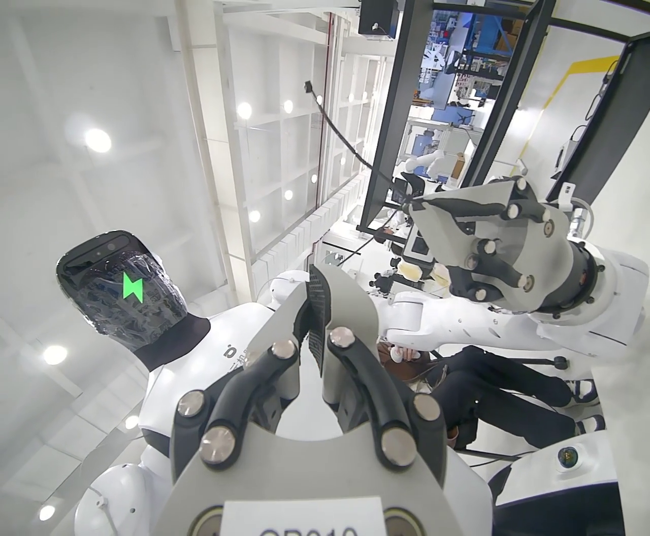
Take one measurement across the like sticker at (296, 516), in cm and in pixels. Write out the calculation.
Physical size ~ 3.2 cm
Edge pixels: (222, 516), (383, 516)
Apparent size = 383 - 222 = 161 px
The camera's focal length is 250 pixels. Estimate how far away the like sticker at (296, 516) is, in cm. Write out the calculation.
Distance from the camera = focal length * physical size / apparent size = 250 * 3.2 / 161 = 5.0 cm
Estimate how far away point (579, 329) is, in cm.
20.2
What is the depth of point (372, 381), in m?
0.07
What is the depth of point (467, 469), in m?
0.42
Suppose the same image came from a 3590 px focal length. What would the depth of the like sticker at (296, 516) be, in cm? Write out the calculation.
Distance from the camera = focal length * physical size / apparent size = 3590 * 3.2 / 161 = 71.4 cm
